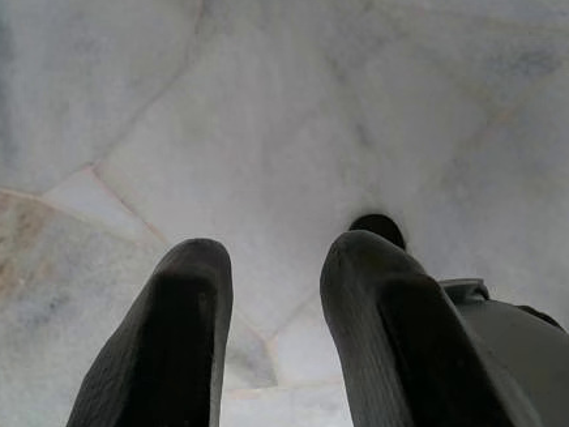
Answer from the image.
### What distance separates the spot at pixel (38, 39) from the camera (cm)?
69.8

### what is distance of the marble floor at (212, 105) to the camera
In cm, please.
67.7

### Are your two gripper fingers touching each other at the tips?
No, they're apart

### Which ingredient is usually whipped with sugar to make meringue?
Egg whites

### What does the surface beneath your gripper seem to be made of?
Marble or similar stone

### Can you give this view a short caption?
Gripper fingers above a pale floor

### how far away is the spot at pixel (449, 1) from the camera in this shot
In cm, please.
65.3

